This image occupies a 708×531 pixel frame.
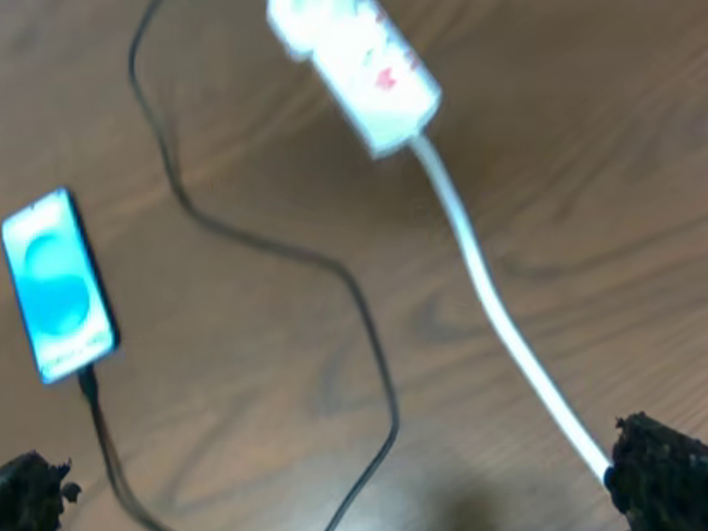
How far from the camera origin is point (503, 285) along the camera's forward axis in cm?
41.1

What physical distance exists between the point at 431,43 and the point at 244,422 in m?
0.344

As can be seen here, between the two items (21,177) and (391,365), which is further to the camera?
(21,177)

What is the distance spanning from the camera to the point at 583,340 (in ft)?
1.291

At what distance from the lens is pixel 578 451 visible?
0.374 metres

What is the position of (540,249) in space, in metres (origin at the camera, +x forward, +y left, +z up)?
(0.415, -0.135, 0.012)

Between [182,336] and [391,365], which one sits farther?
[182,336]

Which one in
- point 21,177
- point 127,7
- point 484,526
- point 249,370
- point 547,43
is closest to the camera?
point 484,526

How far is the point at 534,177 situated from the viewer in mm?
430

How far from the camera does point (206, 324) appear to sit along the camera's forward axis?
43.6 cm

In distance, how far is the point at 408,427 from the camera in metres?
0.393

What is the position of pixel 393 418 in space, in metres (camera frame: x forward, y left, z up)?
(0.397, -0.028, -0.109)

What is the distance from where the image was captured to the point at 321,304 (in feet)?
1.401

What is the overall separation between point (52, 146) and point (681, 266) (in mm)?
531

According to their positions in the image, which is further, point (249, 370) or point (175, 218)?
point (175, 218)

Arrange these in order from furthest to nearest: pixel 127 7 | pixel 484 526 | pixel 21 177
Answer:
1. pixel 127 7
2. pixel 21 177
3. pixel 484 526

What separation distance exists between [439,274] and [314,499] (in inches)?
7.31

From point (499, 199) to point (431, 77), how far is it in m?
0.121

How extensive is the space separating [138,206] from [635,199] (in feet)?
1.293

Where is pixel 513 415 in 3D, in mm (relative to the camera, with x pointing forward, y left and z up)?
(386, -108, -103)

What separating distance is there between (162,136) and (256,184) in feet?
0.346

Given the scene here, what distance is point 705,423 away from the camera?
36.9 cm

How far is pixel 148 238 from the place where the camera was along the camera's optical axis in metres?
0.464
